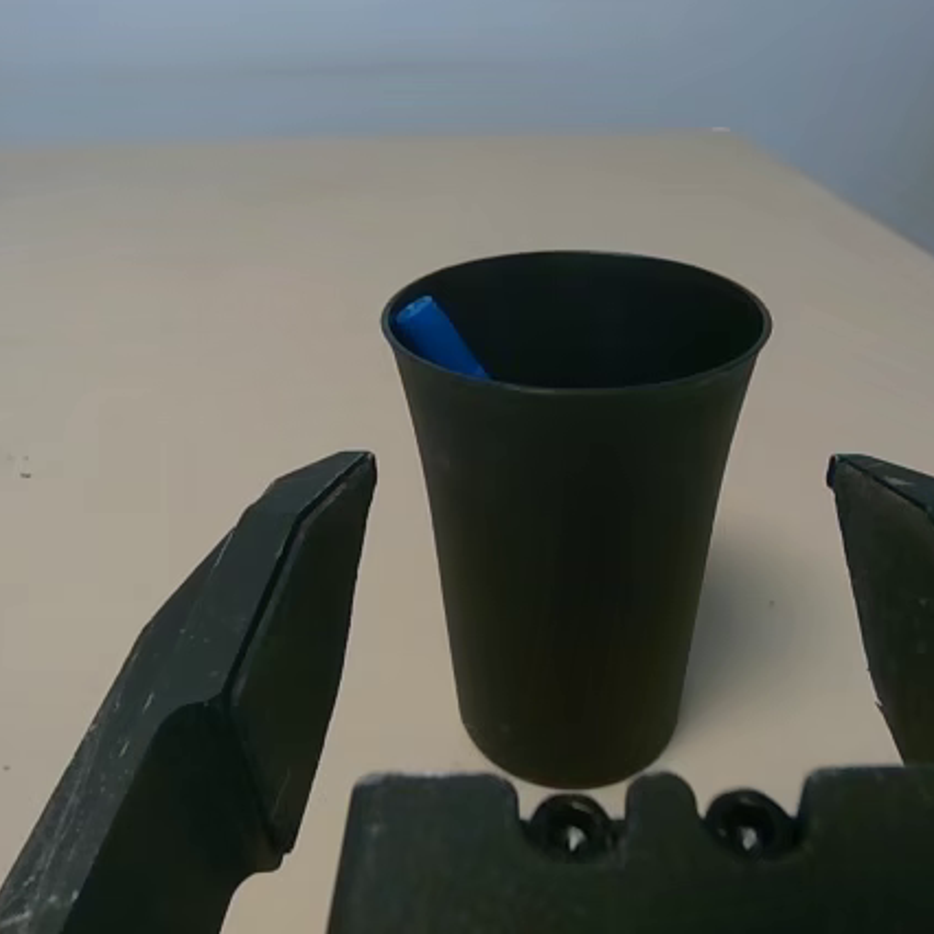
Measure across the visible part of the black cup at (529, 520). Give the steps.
Real span ≈ 13.2 cm
Opposite edges: (475, 745), (594, 252)
Span in the image = √((594 - 475)² + (745 - 252)²) = 507 px
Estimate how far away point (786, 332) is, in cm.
47.4
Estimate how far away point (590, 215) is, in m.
0.686
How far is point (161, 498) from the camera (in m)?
0.331
